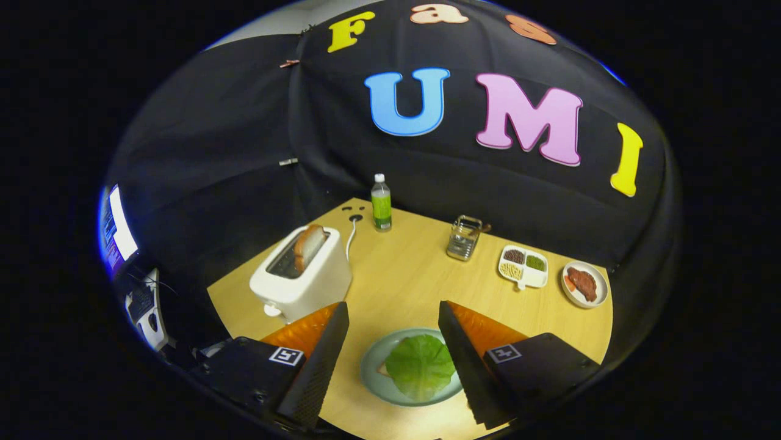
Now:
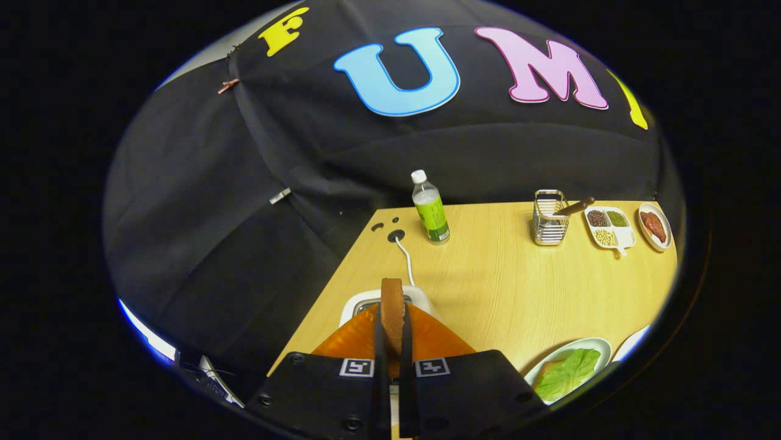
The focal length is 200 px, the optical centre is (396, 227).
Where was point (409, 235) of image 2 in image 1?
[364, 220]
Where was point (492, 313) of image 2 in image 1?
[382, 282]
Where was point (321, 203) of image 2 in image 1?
[315, 179]
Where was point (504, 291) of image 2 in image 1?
[399, 272]
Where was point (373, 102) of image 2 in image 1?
[378, 118]
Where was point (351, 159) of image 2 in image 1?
[349, 153]
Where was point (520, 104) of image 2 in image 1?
[481, 147]
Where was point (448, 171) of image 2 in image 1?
[412, 185]
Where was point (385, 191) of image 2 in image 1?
[364, 186]
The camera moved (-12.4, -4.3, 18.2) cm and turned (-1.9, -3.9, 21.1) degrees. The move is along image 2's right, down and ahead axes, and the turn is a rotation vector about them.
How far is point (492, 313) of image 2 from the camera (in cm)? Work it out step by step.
In image 1: (382, 282)
Lens distortion: too large to triangulate
Depth ~ 30.8 cm
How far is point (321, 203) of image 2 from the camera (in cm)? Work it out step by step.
In image 1: (315, 179)
Lens distortion: too large to triangulate
Depth ~ 80.7 cm
